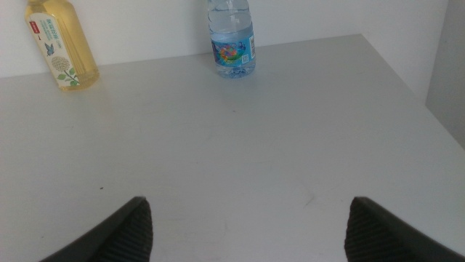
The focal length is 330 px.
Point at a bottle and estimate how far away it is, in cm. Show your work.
Pixel: (52, 21)
Edge pixels: (41, 50), (83, 33)
Apparent size = √((83 − 41)² + (50 − 33)²) = 45 px
Physical size ≈ 7.0 cm
Depth = focal length × physical size / apparent size = 330 × 7.0 / 45 = 51.3 cm
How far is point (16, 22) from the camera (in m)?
0.584
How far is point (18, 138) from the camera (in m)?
0.452
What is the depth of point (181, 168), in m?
0.359
